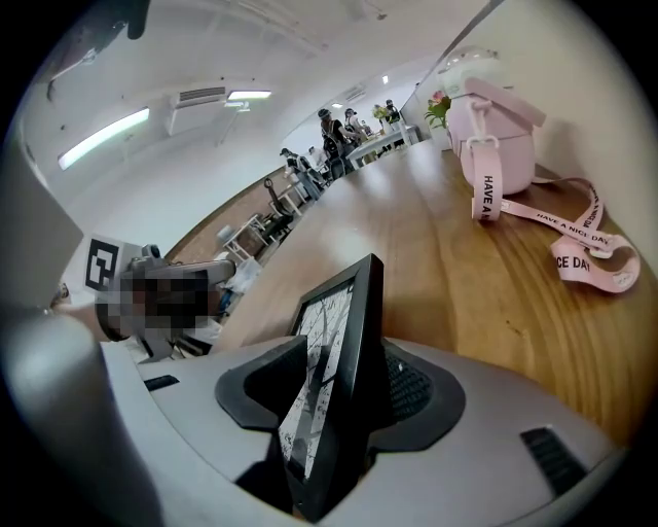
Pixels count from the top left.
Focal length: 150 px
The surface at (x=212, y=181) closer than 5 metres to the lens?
Yes.
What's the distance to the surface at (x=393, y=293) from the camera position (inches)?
Estimated at 5.3 inches.
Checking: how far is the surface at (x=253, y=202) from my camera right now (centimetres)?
Depth: 345.8 centimetres.
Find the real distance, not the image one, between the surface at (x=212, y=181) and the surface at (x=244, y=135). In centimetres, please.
It's about 179.5 centimetres.
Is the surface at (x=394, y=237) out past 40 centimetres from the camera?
No.
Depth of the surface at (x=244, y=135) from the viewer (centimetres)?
Depth: 318.2 centimetres.
